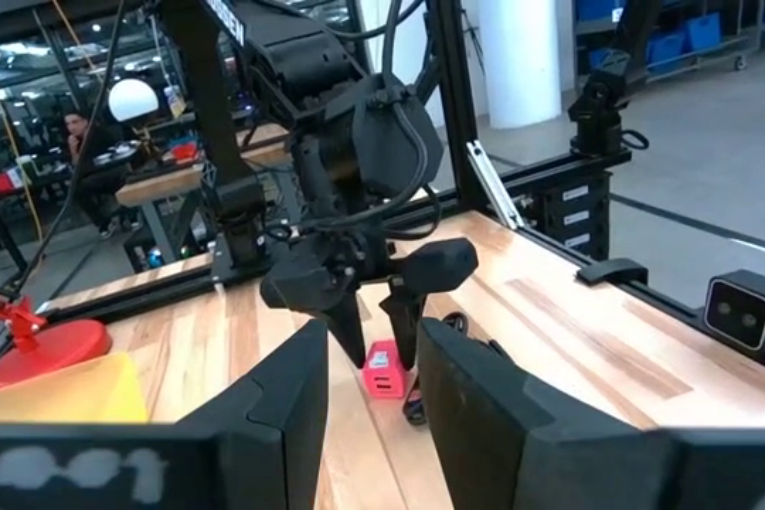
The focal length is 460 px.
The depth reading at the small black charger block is 13.1 inches.
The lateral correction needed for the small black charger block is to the right.
